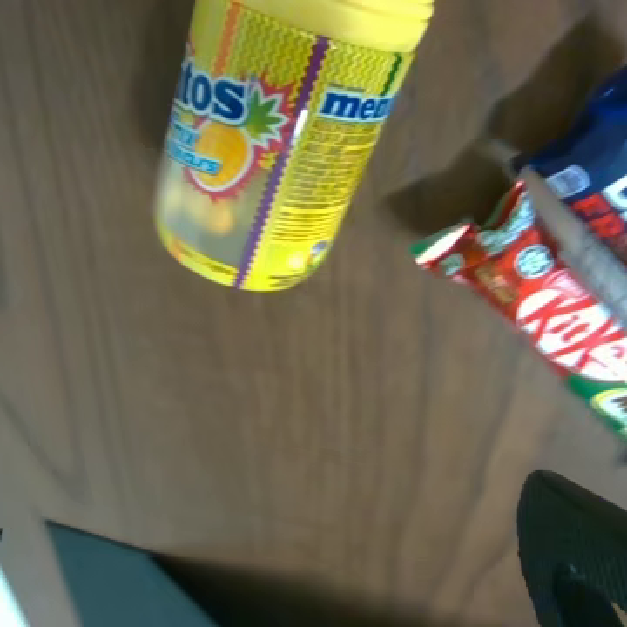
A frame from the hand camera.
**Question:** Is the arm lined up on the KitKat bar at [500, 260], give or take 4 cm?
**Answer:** No.

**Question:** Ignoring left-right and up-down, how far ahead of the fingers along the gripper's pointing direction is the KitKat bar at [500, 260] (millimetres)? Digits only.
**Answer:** 88

